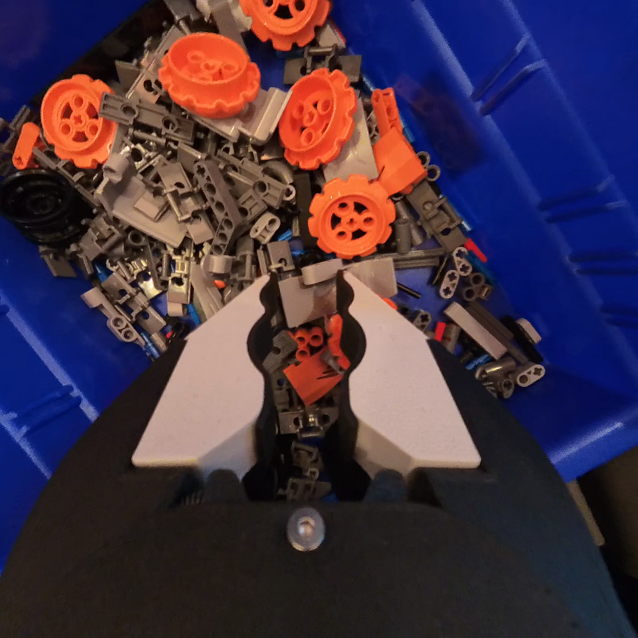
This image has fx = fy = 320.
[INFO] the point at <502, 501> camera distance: 6 cm.
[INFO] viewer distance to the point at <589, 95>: 8 cm.
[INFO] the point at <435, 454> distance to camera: 7 cm.
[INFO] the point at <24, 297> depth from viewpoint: 13 cm.
